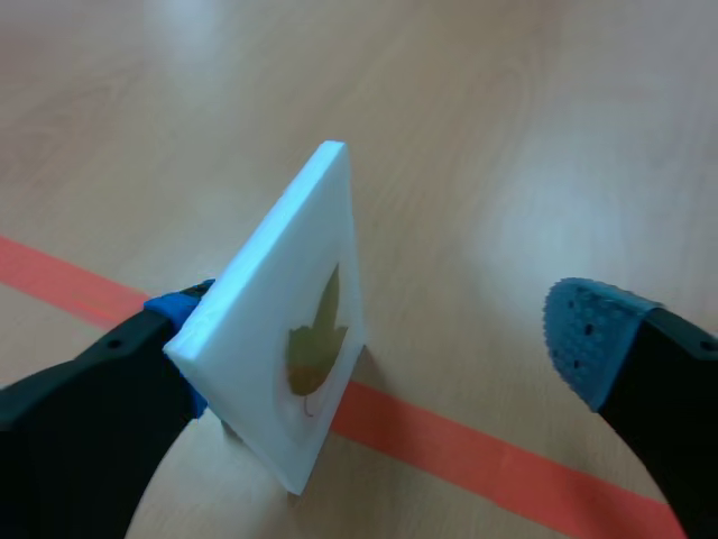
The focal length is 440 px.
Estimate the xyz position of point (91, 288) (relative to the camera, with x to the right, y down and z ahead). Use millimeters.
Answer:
(-111, 4, 179)

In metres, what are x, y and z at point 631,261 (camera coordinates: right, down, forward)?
(0.115, -0.007, 0.188)

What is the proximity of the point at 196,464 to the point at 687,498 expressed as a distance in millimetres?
130

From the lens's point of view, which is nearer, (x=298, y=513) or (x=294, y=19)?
(x=298, y=513)

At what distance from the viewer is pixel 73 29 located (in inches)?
11.62

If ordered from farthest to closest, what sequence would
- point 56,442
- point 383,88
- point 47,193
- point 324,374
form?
point 383,88 → point 47,193 → point 324,374 → point 56,442

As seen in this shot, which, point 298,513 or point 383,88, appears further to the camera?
point 383,88

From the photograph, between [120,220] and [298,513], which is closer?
[298,513]

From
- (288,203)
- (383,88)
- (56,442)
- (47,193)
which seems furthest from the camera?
(383,88)

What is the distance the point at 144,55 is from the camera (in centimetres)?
27.8

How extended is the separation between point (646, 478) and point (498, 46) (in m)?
0.262

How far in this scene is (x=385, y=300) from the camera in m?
0.176

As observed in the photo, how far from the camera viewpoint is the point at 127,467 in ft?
0.268

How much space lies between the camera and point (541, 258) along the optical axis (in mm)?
189

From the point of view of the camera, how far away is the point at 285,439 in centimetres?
11.1

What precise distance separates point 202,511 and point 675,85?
0.329m

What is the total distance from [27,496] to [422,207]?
0.572ft

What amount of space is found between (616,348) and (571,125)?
193 millimetres

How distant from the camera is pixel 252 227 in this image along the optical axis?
7.78 inches

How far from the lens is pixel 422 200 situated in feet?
0.682

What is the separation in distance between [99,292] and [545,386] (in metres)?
0.177

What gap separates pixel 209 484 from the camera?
13.8 centimetres

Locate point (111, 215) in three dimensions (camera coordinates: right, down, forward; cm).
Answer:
(-11.6, -2.9, 20.1)
